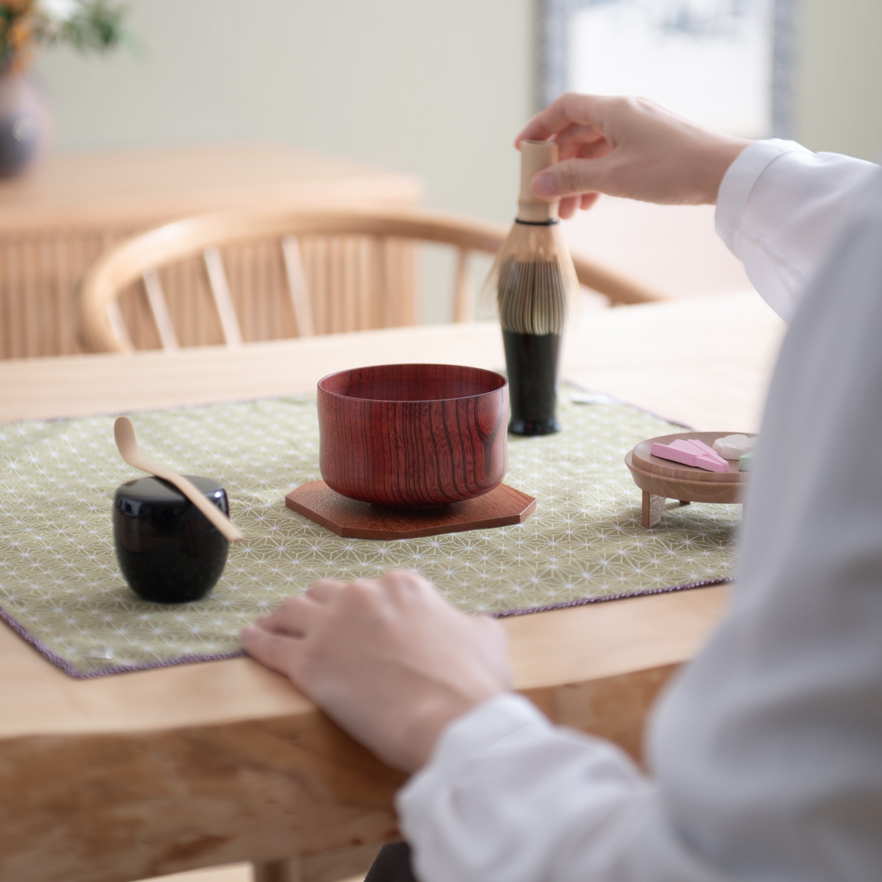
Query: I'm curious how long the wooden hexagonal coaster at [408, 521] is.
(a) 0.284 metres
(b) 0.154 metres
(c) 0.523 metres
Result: (b)
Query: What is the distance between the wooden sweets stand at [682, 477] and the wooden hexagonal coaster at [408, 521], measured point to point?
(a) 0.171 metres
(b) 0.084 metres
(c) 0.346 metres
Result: (a)
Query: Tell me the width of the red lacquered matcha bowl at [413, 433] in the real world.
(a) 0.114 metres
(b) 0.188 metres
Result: (a)
